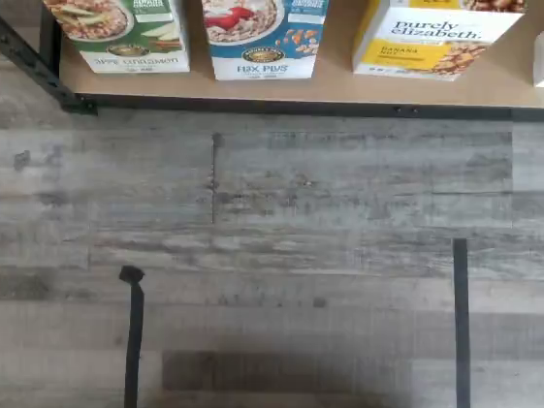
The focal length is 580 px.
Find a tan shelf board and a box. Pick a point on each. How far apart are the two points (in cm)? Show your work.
Tan shelf board: pixel (499, 81), depth: about 76.8 cm
Box: pixel (263, 39), depth: about 65.5 cm
Difference across the image: about 31.3 cm
Depth difference = 76.8 - 65.5 = 11.3 cm
Distance = sqrt(difference across the image^2 + depth difference^2) = sqrt(31.3^2 + 11.3^2) = 33.3 cm
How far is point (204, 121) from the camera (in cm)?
85.4
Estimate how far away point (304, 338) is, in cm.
83.6
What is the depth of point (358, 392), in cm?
83.1
